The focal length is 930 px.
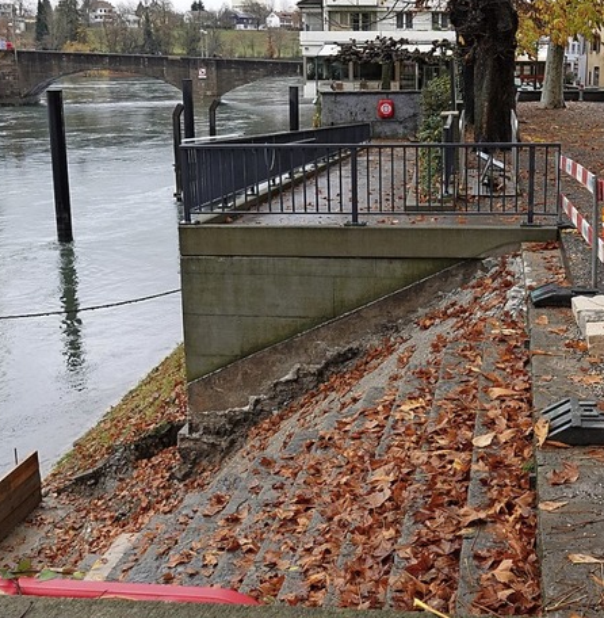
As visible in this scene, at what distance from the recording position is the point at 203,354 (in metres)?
9.87

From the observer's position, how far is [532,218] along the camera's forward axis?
9265mm

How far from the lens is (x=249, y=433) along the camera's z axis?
921 centimetres

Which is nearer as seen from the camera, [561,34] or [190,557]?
[190,557]

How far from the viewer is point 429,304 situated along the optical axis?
29.8 ft

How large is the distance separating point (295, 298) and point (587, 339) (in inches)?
158

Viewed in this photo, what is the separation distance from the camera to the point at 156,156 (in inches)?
1596

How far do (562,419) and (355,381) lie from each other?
381cm

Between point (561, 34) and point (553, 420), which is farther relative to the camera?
point (561, 34)

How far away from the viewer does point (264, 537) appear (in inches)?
220

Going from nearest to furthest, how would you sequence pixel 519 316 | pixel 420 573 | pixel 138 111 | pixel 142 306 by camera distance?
pixel 420 573 → pixel 519 316 → pixel 142 306 → pixel 138 111

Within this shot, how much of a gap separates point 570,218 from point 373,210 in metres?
2.61

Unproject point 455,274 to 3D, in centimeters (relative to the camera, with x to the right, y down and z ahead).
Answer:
(151, -34, 912)

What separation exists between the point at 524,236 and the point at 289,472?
3.82 metres

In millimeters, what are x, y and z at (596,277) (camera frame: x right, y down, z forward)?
(2244, -243, 7070)

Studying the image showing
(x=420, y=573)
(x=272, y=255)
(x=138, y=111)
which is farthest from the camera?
(x=138, y=111)

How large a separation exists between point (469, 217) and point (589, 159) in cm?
790

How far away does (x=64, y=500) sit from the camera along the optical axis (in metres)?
9.30

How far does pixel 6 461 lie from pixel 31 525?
2.64 metres

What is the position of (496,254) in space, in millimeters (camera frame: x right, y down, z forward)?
(1891, -534, 9020)

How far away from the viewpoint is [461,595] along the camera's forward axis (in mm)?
3668

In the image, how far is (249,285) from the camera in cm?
950
